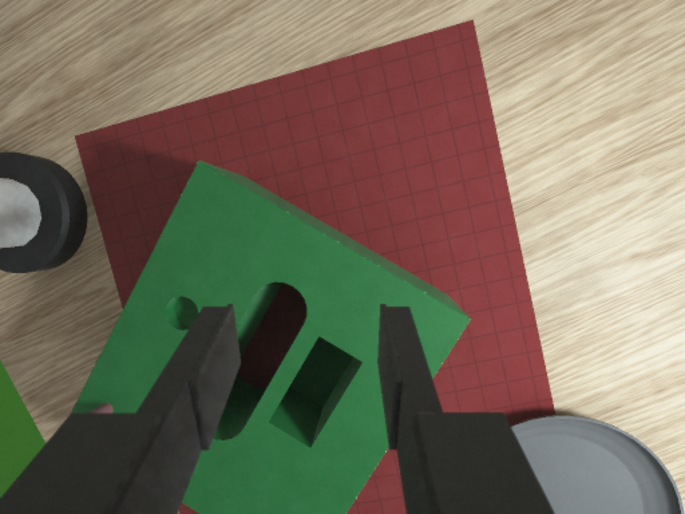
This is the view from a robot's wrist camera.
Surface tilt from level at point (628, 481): 1°
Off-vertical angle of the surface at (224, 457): 90°
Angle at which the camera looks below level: 83°
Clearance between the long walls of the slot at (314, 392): 28mm
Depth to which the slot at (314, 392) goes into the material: 50mm
